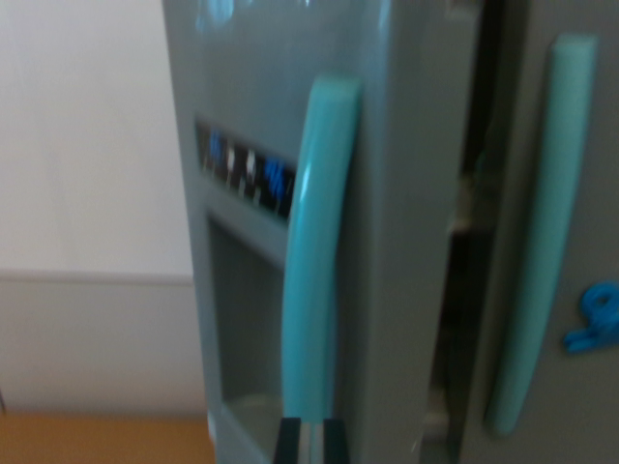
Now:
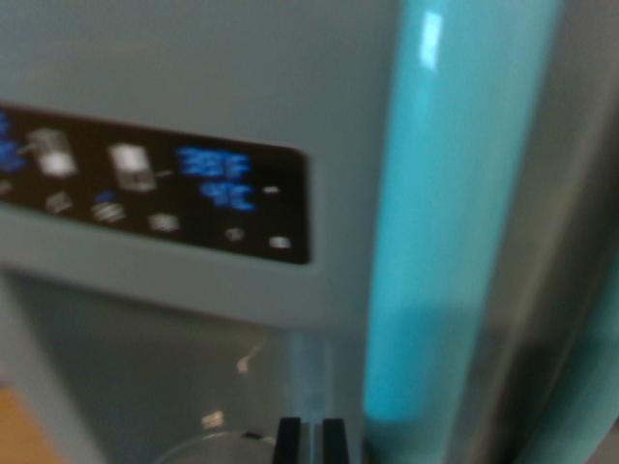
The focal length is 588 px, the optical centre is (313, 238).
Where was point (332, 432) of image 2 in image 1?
on the gripper
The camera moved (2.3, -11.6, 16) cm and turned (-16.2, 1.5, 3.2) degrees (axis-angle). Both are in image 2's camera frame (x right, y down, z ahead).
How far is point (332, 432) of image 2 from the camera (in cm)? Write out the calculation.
Match in image 1: it moves with the camera, so can't triangulate
Estimated depth: about 13.7 cm
